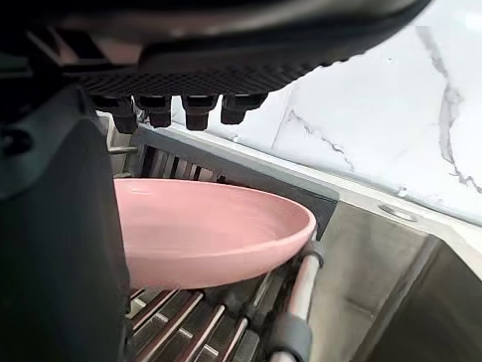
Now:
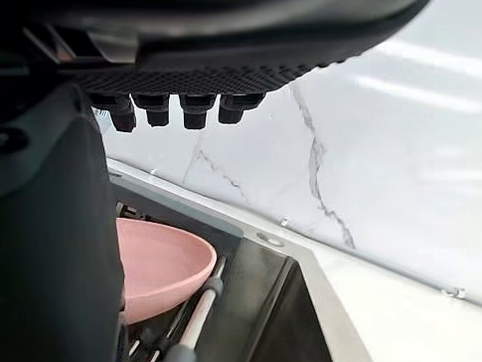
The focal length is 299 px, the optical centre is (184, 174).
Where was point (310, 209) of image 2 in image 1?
[439, 175]
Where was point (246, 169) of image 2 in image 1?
[352, 130]
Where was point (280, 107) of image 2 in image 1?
[398, 49]
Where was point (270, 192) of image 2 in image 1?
[384, 156]
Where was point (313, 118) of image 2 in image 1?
[444, 59]
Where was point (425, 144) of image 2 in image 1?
out of view
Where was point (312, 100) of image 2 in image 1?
[444, 37]
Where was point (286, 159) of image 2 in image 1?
[406, 115]
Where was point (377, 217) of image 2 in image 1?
out of view
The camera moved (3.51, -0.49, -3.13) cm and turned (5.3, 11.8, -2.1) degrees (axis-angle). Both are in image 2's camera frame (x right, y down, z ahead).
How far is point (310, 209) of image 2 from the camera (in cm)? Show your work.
In image 1: (439, 175)
Lens distortion: small
Without the rotation = (439, 175) rotated by (-5.3, -11.8, 2.1) degrees = (348, 208)
Disparity in x = 348 − 310 = 38 px
Pixels from centre = 348 − 184 = 164 px
Depth = (focal length × move right − pixels from centre × move ahead) / disparity = (299 × 3.51 − 164 × (-3.13)) / 38 = (1049.49 − (-513.32)) / 38 = 1562.81 / 38 = 41.1 cm
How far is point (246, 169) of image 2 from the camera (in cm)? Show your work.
In image 1: (352, 130)
Lens distortion: small
Without the rotation = (352, 130) rotated by (-5.3, -11.8, 2.1) degrees = (278, 165)
Disparity in x = 278 − 246 = 32 px
Pixels from centre = 278 − 184 = 94 px
Depth = (focal length × move right − pixels from centre × move ahead) / disparity = (299 × 3.51 − 94 × (-3.13)) / 32 = (1049.49 − (-294.22)) / 32 = 1343.71 / 32 = 42.0 cm
